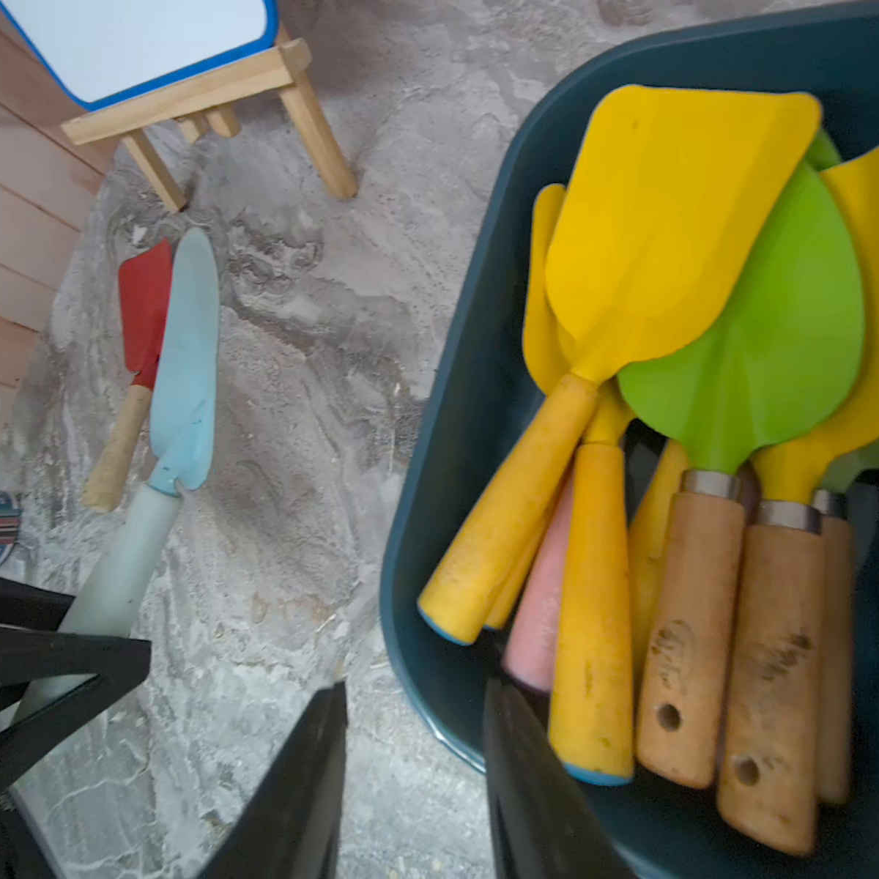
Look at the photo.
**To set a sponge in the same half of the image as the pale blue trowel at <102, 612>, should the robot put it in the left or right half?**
Left.

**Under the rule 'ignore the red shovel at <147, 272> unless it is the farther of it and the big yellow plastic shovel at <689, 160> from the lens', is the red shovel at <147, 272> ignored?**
No.

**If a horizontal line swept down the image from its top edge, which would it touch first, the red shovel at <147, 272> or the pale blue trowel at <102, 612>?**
The red shovel.

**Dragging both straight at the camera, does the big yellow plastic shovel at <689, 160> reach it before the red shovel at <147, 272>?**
Yes.

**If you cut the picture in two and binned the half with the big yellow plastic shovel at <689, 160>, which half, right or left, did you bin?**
Right.

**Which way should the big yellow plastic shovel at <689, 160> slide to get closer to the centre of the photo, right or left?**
Left.

